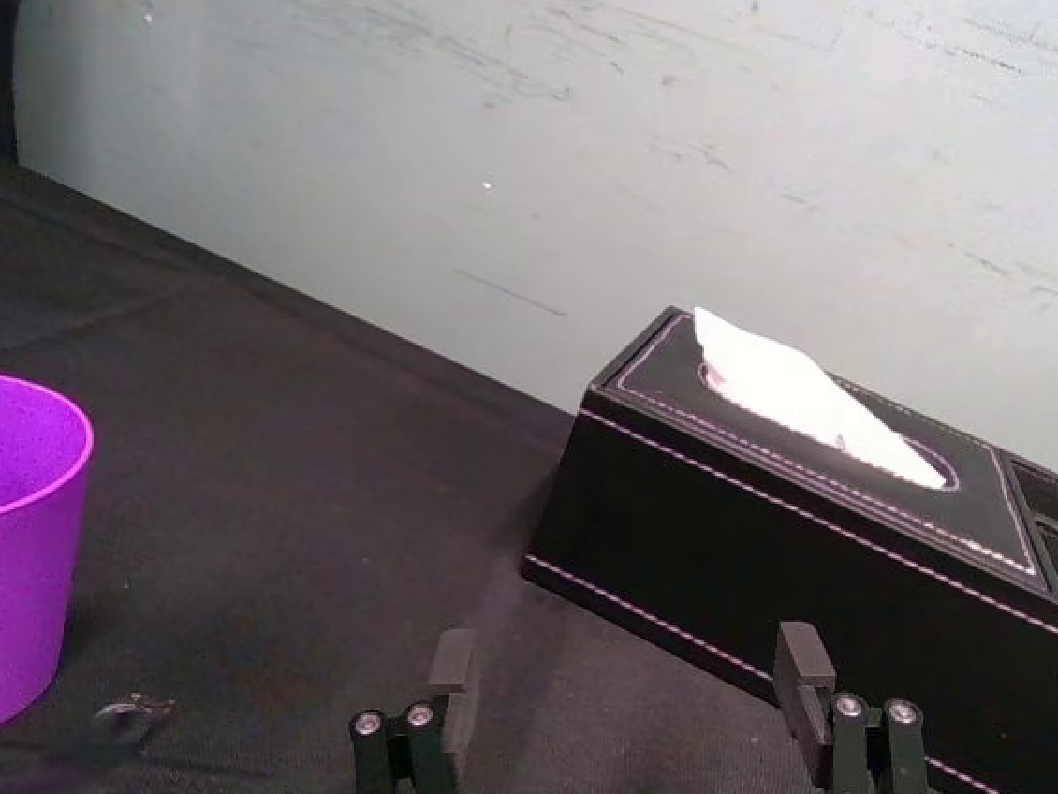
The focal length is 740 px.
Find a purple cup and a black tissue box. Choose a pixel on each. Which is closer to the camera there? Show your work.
Purple cup: at (10, 540), depth ≈ 16.4 cm
Black tissue box: at (817, 579), depth ≈ 26.5 cm
Comparison: 16.4 < 26.5
Closer to the camera: purple cup
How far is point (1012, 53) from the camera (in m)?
0.51
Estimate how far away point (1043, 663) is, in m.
0.25
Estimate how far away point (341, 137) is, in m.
0.71
